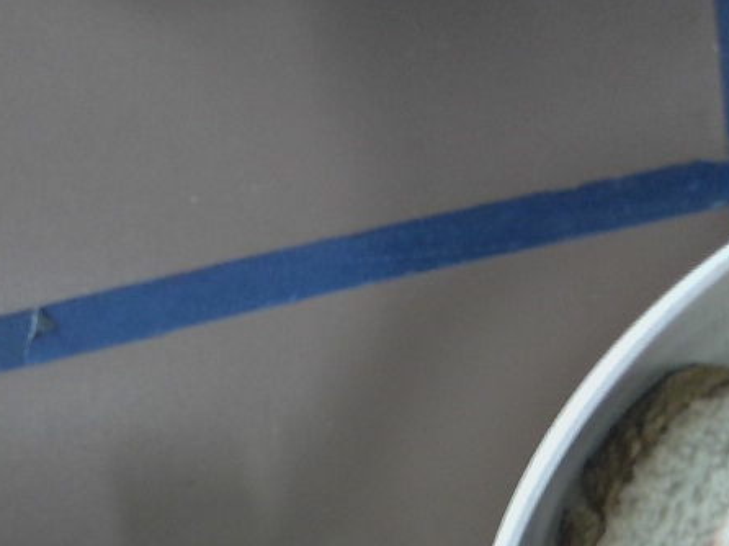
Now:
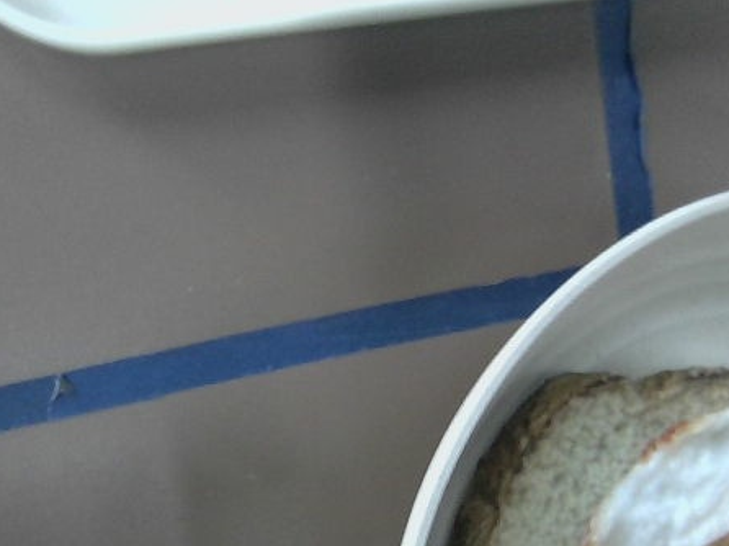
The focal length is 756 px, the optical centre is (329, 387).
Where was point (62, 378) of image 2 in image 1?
[41, 313]
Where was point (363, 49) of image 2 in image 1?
out of view
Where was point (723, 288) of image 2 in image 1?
out of view
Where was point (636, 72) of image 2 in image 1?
out of view
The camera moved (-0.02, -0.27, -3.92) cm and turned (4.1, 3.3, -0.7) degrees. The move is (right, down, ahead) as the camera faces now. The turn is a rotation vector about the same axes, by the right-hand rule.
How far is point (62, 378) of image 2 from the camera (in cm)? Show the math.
Match in image 1: (41, 313)
Lens distortion: small
Without the rotation = (41, 313) rotated by (-4.1, -3.3, 0.7) degrees = (-8, 362)
Parallax in x = -8 - 62 = -70 px
Pixels from centre = -8 - 329 = -337 px
Depth = (focal length · move right - pixels from centre · move ahead) / parallax = (756 · (-0.02) - (-337) · (-3.92)) / (-70) = (-15.12 - 1321.04) / (-70) = -1336.16 / (-70) = 19.1 cm
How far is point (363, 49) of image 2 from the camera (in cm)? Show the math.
Match in image 1: out of view, so can't triangulate
Depth ≈ 19.0 cm
